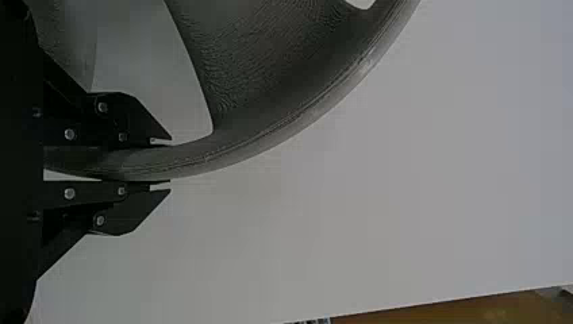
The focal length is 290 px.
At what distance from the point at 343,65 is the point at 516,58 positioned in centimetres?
17.3

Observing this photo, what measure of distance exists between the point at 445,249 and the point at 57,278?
0.319 meters

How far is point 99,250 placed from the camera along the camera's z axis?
0.236 metres

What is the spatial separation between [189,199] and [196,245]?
3.8 centimetres

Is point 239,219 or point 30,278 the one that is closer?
point 30,278

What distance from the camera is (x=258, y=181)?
224 millimetres

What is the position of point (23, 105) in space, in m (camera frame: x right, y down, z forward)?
(-0.068, -0.015, 0.074)

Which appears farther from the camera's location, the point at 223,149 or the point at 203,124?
the point at 203,124

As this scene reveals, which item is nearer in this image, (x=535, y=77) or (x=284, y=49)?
(x=284, y=49)

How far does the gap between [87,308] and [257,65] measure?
25.5 cm

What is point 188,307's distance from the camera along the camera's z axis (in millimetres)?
242

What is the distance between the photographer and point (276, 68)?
134 mm

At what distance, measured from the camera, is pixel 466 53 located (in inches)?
8.07

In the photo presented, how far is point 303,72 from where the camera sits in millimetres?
128

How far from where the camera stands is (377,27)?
111 mm

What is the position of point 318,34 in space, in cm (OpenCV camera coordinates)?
(1.4, -5.9, 13.2)

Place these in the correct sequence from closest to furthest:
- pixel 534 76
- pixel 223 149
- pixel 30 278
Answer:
pixel 30 278 < pixel 223 149 < pixel 534 76

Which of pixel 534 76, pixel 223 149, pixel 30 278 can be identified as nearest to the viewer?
pixel 30 278

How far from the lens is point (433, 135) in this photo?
0.704ft

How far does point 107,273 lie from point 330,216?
190mm

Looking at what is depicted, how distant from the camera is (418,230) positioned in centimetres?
22.6

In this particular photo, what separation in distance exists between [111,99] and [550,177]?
289mm

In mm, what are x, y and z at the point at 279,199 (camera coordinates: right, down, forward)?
(-7, 27, 226)
